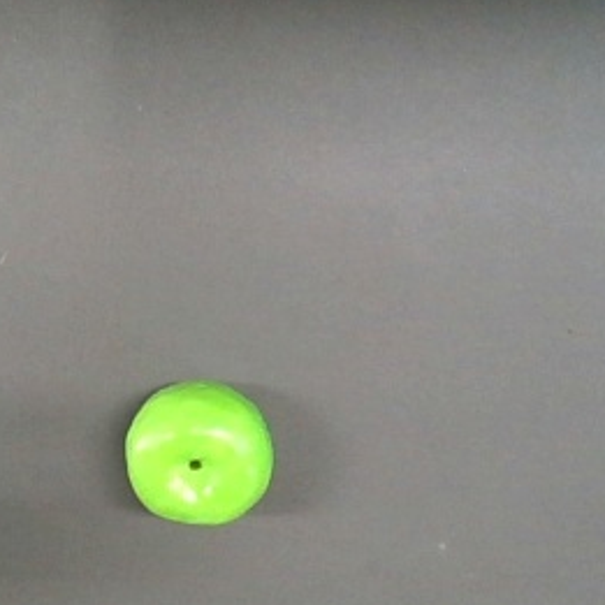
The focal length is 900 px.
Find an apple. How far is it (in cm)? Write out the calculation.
Location: (200, 453)
Endpoints: (126, 453), (272, 453)
Size in the image = 272 - 126 = 146 px
Real size: about 7.6 cm
Depth = focal length * real size / size in the image = 900 * 7.6 / 146 = 46.8 cm
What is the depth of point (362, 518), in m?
0.535
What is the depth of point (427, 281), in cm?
51.1
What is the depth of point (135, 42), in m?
0.491
